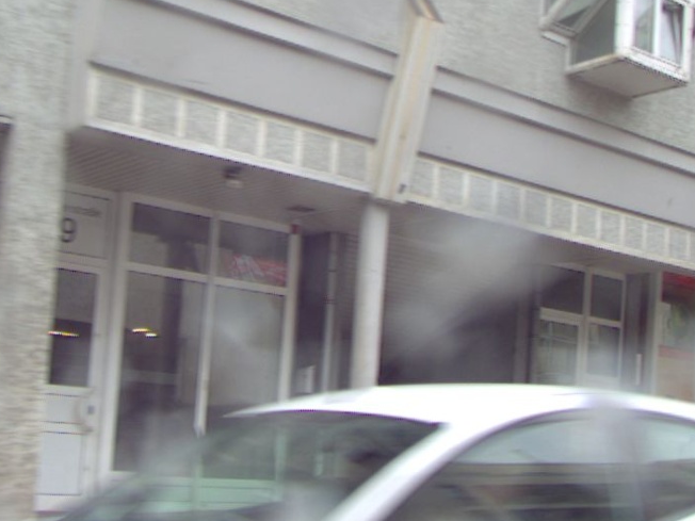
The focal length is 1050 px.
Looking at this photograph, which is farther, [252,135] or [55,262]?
[55,262]

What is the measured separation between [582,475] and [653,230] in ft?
32.0

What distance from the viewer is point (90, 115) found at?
8.37 meters

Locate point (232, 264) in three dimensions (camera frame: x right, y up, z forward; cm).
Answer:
(-153, -5, 1370)

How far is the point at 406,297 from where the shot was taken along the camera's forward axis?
48.6ft

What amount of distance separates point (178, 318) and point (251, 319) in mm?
1802

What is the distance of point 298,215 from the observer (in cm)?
1207

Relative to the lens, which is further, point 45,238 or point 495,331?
point 495,331

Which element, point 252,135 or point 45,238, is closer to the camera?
point 45,238

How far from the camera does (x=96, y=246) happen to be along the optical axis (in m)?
10.7

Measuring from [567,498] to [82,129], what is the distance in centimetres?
582

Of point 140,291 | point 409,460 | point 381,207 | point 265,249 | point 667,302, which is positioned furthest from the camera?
point 667,302

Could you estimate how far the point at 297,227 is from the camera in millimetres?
12681

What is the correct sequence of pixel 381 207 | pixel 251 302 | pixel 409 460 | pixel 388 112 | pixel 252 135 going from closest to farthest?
pixel 409 460 < pixel 252 135 < pixel 388 112 < pixel 381 207 < pixel 251 302

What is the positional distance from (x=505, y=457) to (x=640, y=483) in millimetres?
806

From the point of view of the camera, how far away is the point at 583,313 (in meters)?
15.5

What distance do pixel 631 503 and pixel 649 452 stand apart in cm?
25

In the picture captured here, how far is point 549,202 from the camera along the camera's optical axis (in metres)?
12.0

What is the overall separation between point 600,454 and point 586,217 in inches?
340

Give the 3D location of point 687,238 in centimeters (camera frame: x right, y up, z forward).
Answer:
(404, 23, 1353)

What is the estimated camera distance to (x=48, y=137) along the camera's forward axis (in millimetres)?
8501

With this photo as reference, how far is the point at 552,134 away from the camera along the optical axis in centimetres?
1176

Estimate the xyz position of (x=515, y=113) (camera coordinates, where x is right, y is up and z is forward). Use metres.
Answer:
(1.69, 1.44, 11.39)
